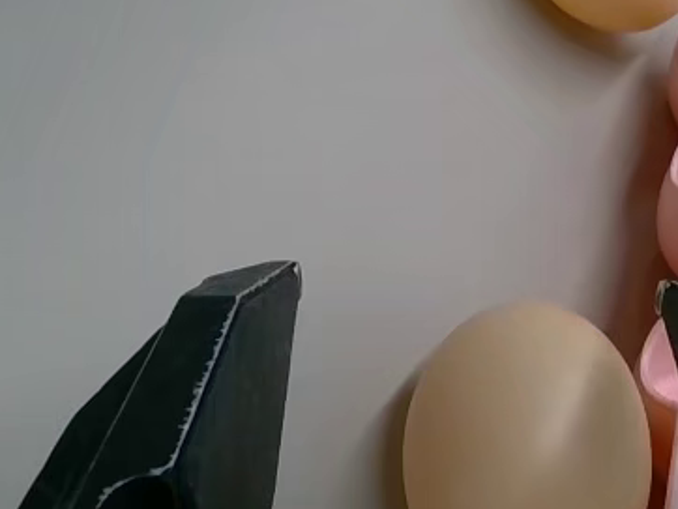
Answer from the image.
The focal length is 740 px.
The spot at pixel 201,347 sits 0.071 m from the camera.
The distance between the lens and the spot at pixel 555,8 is 0.182 m.
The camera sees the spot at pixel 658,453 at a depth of 0.117 m.
